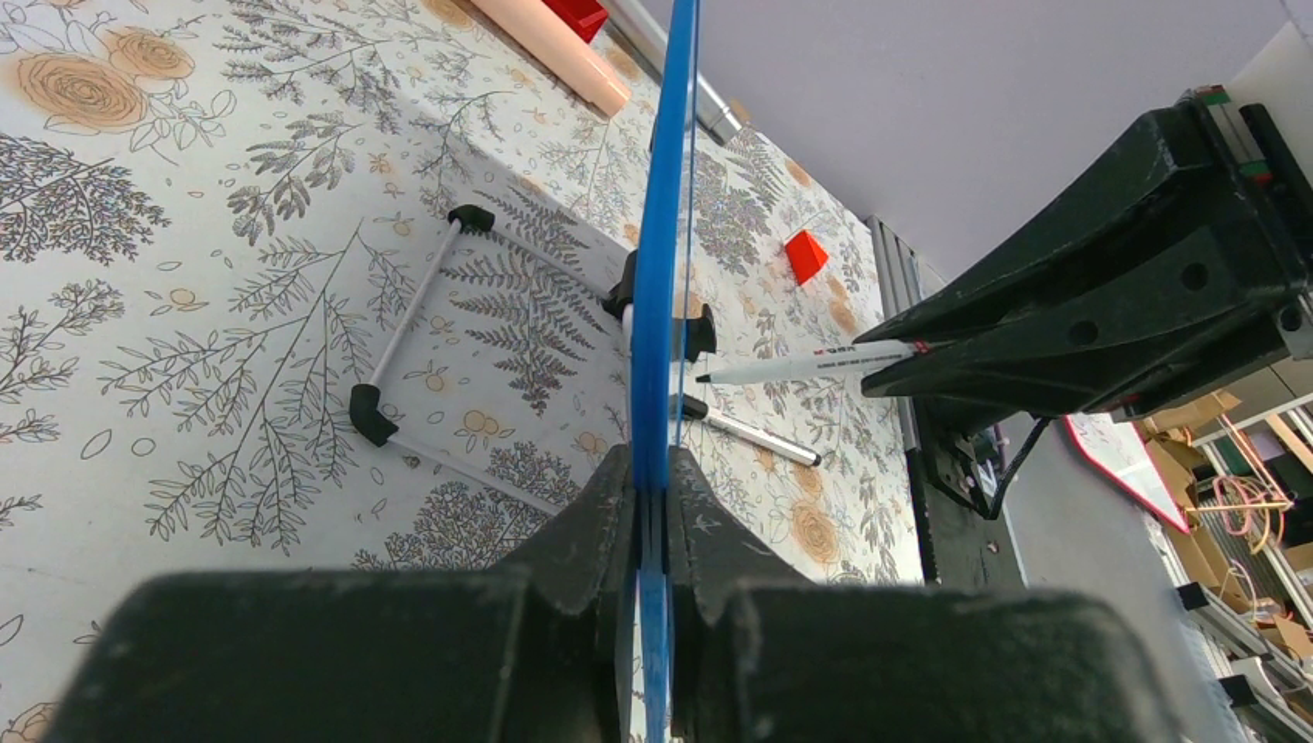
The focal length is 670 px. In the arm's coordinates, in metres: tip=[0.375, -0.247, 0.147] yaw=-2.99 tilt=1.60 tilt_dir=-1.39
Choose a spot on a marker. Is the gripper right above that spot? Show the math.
Marker: pixel (850, 359)
Going straight down, the gripper lands at: (424, 644)
Gap right in the image ~ 0.087 m
Gap up in the image ~ 0.081 m
Image right, in the arm's axes = (cos(yaw), sin(yaw)) = (cos(-2.99), sin(-2.99)) = (-0.989, -0.151)
Image up, in the arm's axes = (-sin(yaw), cos(yaw)) = (0.151, -0.989)
Move = gap right * image right + gap up * image up = 0.087 * (-0.989, -0.151) + 0.081 * (0.151, -0.989) = (-0.074, -0.093) m
Target = tip + move = (0.375, -0.247) + (-0.074, -0.093) = (0.301, -0.340) m
Length of the move = sqrt((-0.074)**2 + (-0.093)**2) = 0.119 m
Lined up (within 0.02 m)? 0.119 >= 0.02, so no
